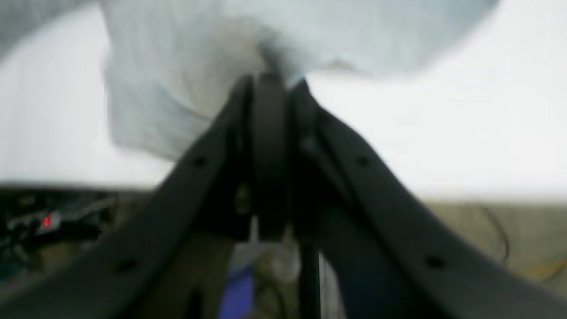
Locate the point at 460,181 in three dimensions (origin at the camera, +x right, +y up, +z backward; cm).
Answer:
(7.5, -0.9, -16.7)

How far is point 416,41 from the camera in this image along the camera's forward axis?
0.156m

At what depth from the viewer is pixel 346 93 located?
6.61 inches

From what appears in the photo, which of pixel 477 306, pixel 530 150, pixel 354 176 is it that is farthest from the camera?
pixel 530 150

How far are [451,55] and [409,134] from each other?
0.123ft

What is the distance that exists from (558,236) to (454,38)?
82.3 cm

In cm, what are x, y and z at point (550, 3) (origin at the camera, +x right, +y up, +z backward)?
(10.3, 6.1, -14.7)

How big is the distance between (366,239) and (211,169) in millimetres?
33

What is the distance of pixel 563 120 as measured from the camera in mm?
151

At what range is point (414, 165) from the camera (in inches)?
6.83

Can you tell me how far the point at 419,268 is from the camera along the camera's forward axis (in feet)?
0.191

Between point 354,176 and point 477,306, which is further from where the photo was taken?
point 354,176

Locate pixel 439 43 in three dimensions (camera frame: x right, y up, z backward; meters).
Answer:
(0.064, 0.048, -0.157)

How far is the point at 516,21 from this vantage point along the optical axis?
0.152 meters

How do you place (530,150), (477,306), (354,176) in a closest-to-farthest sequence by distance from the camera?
1. (477,306)
2. (354,176)
3. (530,150)

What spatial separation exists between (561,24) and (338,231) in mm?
132

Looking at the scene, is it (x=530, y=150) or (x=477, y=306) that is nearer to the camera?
(x=477, y=306)

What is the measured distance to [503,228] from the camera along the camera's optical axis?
0.831m

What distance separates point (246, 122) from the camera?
3.89 inches

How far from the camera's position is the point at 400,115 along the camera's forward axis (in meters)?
0.171

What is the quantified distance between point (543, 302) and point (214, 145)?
0.065m

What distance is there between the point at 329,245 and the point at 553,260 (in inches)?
35.54
